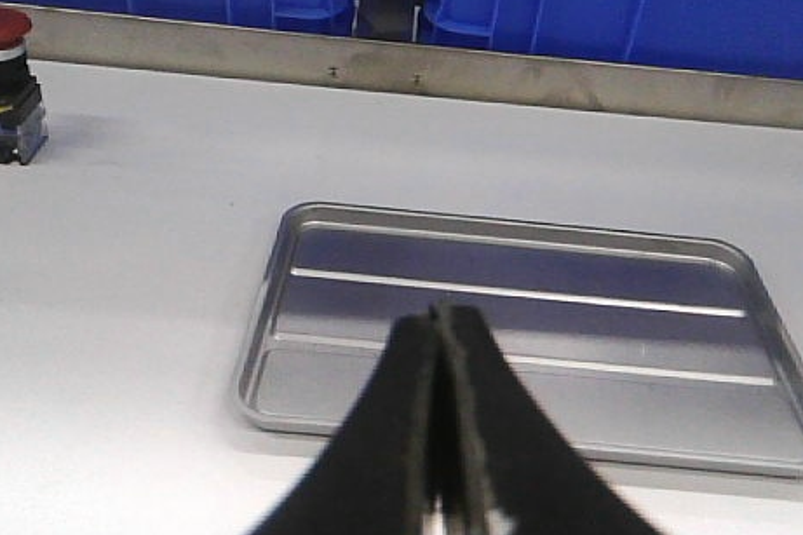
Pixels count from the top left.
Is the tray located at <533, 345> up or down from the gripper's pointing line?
Down
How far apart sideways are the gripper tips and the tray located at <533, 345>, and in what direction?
Right 44 millimetres
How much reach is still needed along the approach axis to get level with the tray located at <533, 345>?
224 millimetres
